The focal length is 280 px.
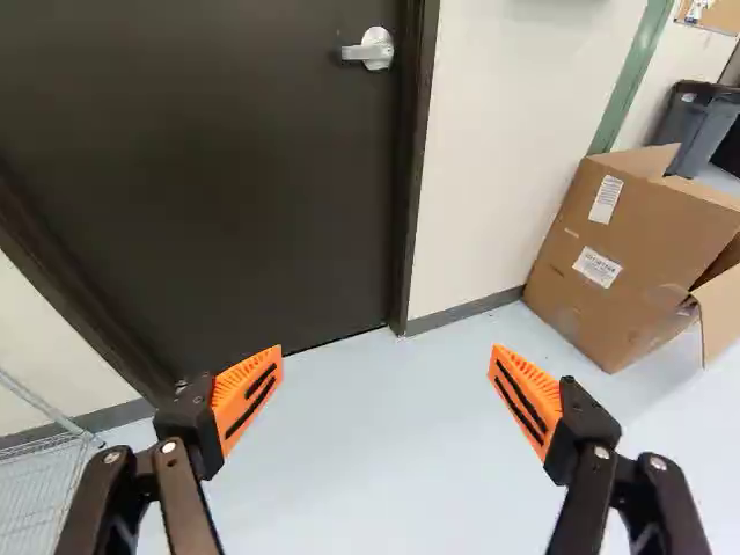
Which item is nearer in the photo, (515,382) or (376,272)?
(515,382)

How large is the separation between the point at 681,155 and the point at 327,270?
298.3 centimetres

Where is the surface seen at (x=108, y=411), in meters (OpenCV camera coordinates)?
(-0.877, 0.451, 0.915)

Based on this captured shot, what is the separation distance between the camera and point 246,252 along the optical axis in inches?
33.69

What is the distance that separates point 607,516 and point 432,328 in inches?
46.16

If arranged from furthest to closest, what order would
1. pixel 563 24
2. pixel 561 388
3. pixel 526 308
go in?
pixel 526 308 → pixel 563 24 → pixel 561 388

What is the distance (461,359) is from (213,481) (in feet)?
3.02

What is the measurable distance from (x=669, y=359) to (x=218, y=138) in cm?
175.8

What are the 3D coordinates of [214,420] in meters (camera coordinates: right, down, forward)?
(-0.066, 0.061, 0.117)

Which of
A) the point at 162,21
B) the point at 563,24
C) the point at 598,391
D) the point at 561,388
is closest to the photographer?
the point at 561,388

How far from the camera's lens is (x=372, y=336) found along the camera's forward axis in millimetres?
1203

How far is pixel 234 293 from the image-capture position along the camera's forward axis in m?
0.92

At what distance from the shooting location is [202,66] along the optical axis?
1.960 ft

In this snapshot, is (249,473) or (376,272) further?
(376,272)

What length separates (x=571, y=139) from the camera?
0.92 metres

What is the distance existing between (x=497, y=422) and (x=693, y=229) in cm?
78.9

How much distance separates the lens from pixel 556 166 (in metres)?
0.96

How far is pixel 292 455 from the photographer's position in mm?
843

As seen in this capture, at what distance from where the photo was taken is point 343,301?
1.09m

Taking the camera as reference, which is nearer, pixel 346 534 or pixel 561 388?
pixel 561 388

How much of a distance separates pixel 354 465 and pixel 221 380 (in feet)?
2.78

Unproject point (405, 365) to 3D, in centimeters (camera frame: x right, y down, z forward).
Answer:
(14.1, 35.2, 108.4)

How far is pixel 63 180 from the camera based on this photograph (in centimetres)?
63.7
